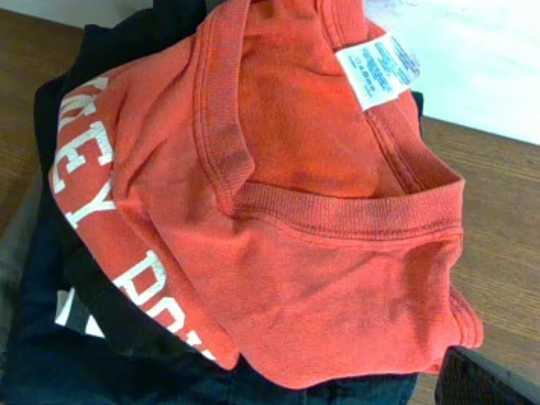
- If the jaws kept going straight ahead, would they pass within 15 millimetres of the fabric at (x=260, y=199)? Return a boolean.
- false
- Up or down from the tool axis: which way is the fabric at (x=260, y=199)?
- down
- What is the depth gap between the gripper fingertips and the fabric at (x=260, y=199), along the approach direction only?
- 128 millimetres
